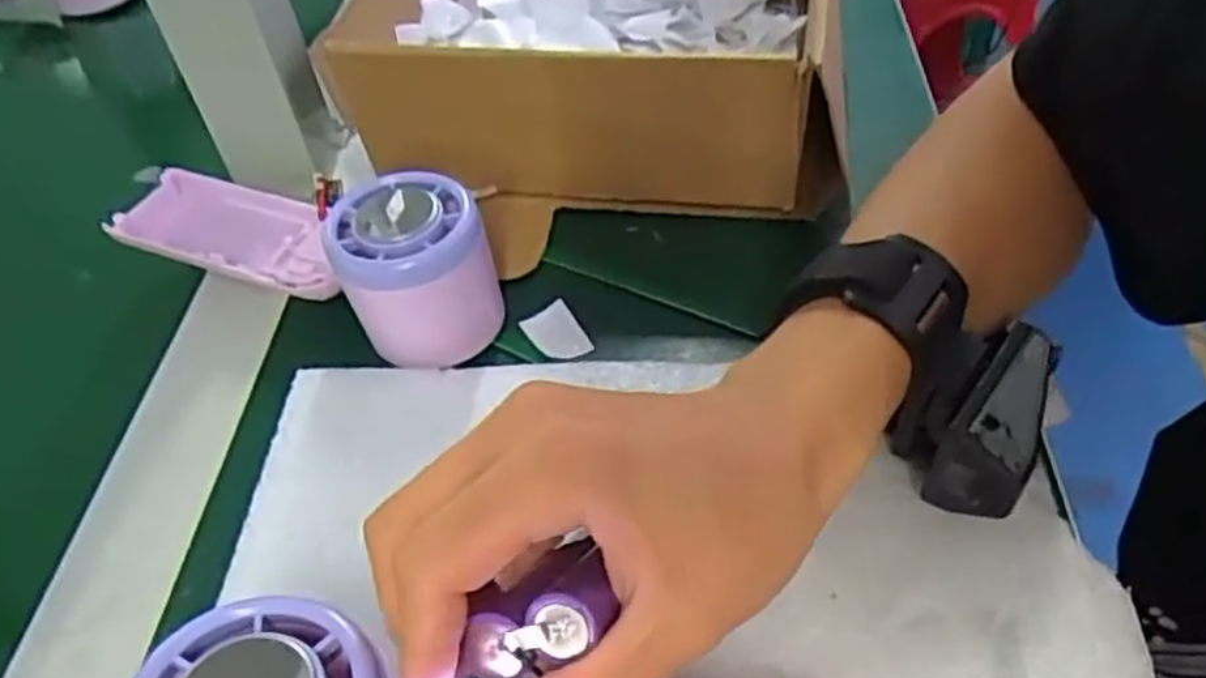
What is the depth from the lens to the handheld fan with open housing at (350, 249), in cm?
35.1
